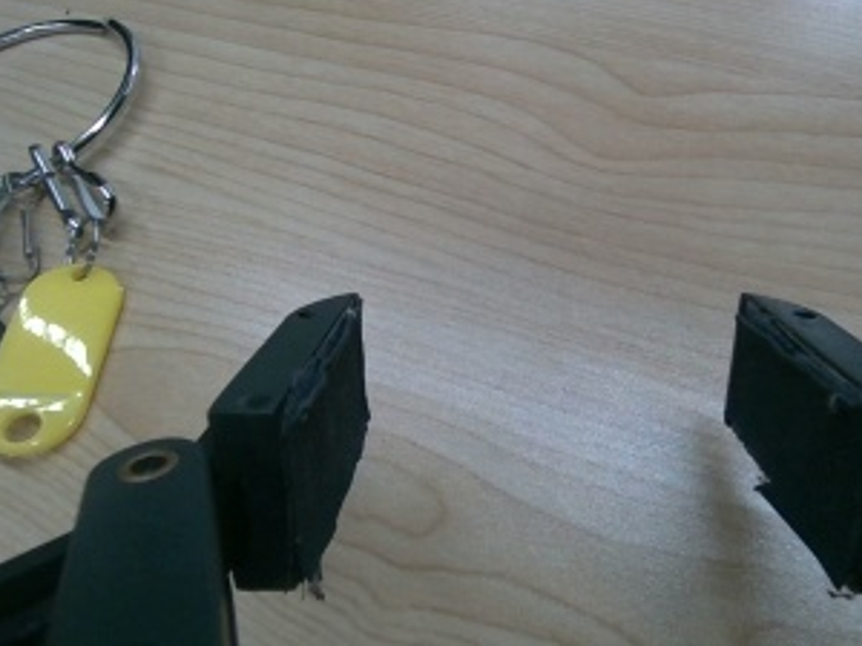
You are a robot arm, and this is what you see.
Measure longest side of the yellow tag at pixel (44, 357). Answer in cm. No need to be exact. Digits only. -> 5
